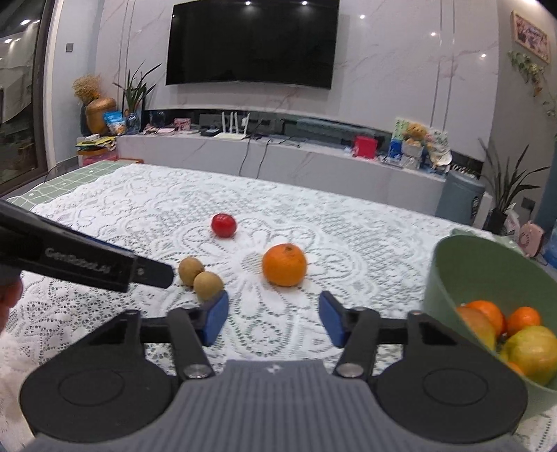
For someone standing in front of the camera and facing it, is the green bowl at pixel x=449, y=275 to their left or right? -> left
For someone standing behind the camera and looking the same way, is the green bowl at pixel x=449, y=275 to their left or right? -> right
